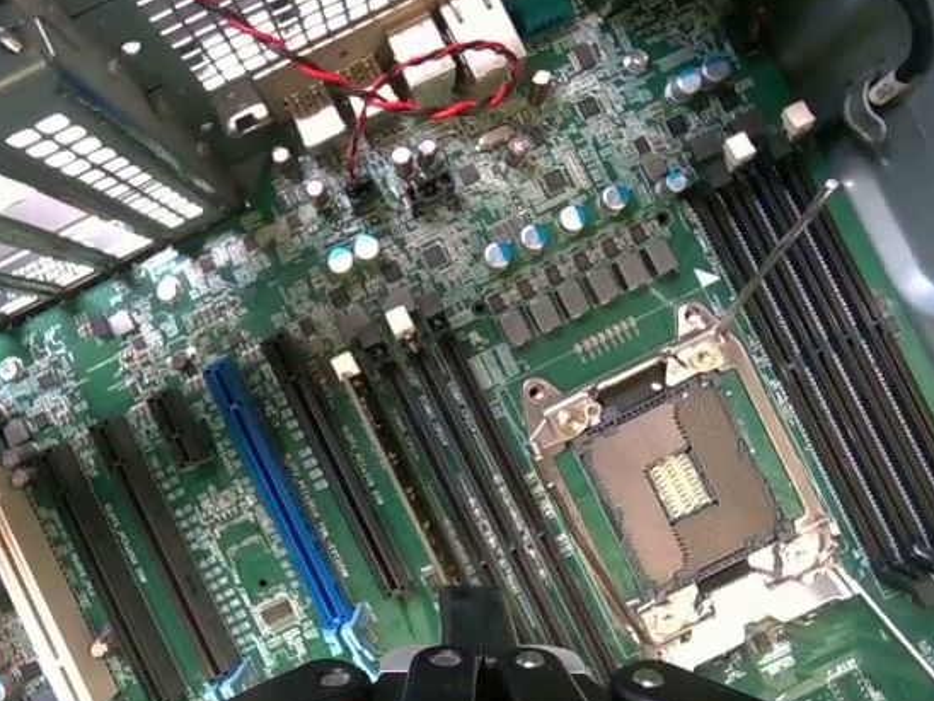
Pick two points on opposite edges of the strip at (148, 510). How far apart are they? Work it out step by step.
Actual span ≈ 8.7 cm
Opposite edges: (106, 421), (226, 672)
Span in the image = √((226 - 106)² + (672 - 421)²) = 278 px
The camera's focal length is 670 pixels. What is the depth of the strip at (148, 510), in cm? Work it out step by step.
Depth = focal length × actual span / span in the image = 670 × 8.7 / 278 = 21.0 cm
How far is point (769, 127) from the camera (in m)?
0.218
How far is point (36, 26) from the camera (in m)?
0.112
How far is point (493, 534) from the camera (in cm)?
21.6
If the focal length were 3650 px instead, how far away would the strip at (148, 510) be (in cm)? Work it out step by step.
Depth = focal length × actual span / span in the image = 3650 × 8.7 / 278 = 114.2 cm
